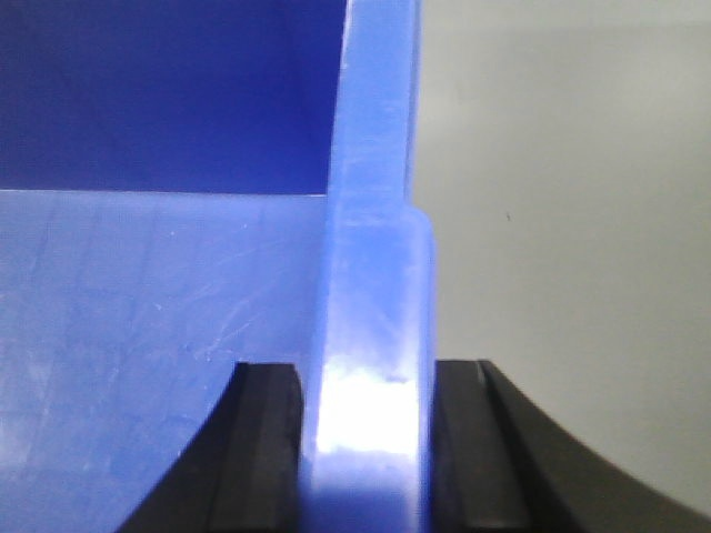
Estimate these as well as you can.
Need depth of pixel <226, 445> from the camera. (in millimeters) -> ~86mm
Need depth of pixel <189, 243> from the camera. (in millimeters) -> ~288mm
Need depth of pixel <140, 280> from the camera. (in millimeters) -> ~280mm
Need depth of pixel <268, 41> from the camera. (in millimeters) -> ~203mm
Need depth of pixel <309, 247> from the camera. (in millimeters) -> ~281mm
